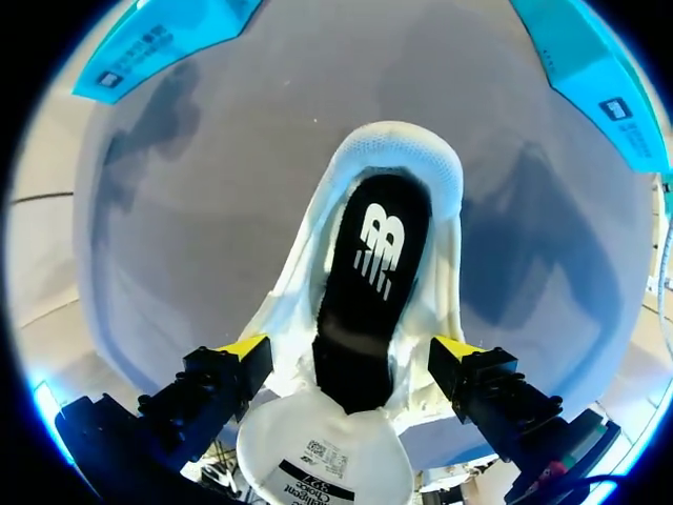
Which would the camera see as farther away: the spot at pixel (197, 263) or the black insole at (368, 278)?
The spot at pixel (197, 263)
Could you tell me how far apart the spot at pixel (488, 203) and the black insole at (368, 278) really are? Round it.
13 cm
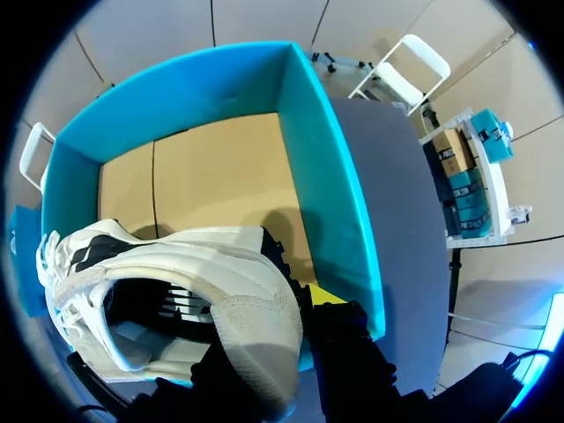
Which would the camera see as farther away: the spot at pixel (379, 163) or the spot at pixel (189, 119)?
The spot at pixel (379, 163)
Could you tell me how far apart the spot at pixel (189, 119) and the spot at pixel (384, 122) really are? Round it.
36 cm
